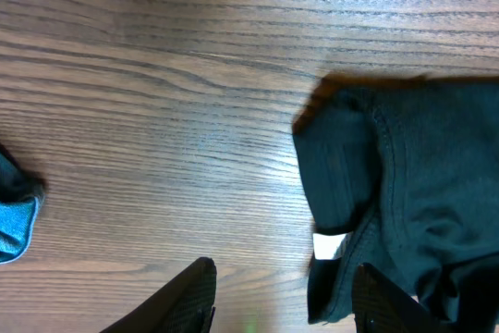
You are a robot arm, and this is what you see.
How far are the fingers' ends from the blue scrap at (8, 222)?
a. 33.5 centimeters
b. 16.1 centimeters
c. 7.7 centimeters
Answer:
b
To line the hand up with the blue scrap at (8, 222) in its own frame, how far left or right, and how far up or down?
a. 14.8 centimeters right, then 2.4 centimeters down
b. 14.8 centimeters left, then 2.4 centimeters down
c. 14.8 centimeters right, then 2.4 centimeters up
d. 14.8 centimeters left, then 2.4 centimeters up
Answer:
b
